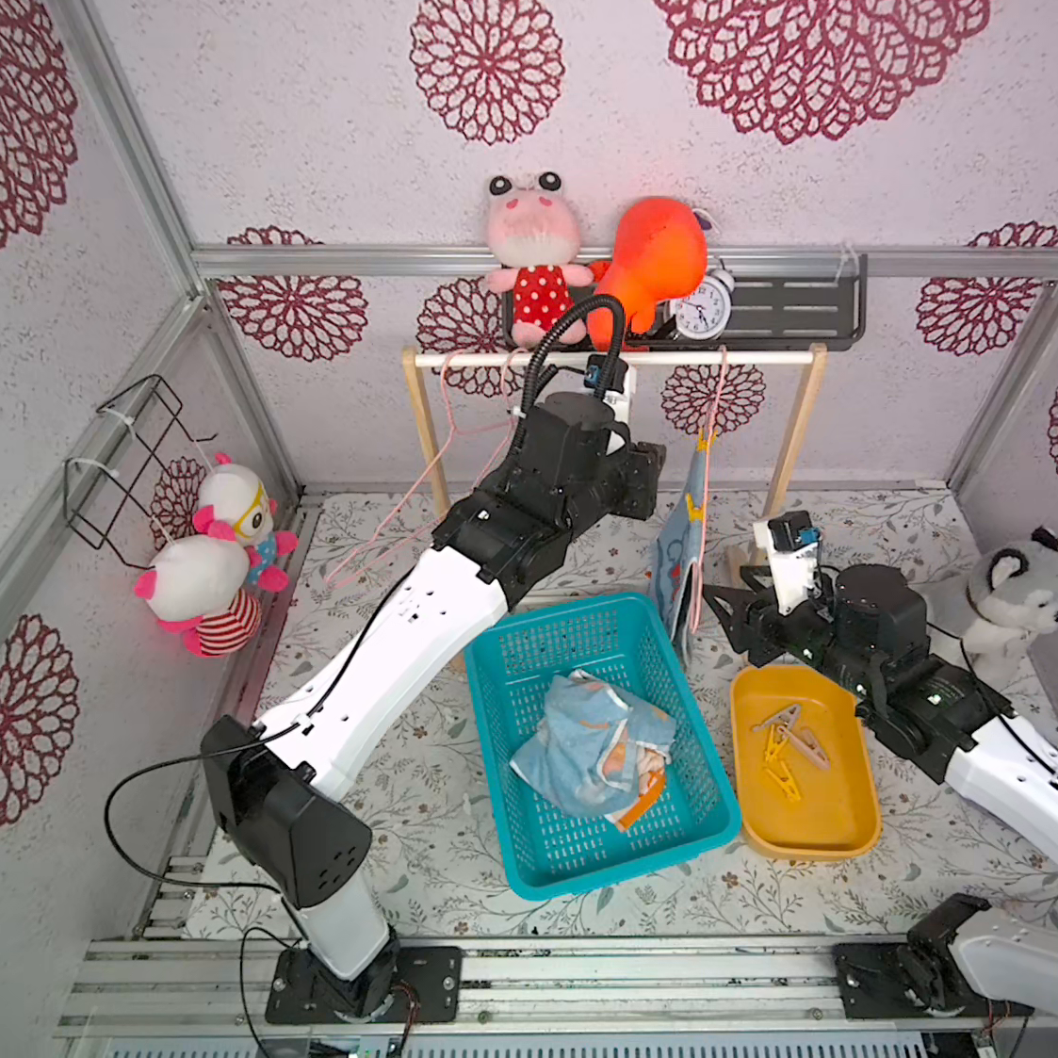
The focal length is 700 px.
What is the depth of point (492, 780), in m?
0.800
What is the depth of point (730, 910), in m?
0.809
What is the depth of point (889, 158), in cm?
86.3
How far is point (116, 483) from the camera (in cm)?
77.1
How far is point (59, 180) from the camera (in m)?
0.737
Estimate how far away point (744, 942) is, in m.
0.790
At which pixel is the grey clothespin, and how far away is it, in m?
(786, 716), 0.948 m
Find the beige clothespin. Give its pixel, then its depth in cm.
(804, 740), 92.0 cm
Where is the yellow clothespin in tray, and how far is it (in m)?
(781, 775), 0.893 m
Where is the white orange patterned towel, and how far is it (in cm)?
(652, 765), 89.1 cm
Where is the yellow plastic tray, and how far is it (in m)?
(805, 764), 0.905 m
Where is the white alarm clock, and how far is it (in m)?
(703, 316), 0.919 m
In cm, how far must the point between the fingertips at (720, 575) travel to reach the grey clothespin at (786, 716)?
30.7
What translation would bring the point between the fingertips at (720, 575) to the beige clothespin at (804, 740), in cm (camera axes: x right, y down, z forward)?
14.1, 22.1, 17.2
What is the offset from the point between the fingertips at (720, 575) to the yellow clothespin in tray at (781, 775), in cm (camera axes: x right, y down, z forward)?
10.4, 26.0, 14.5
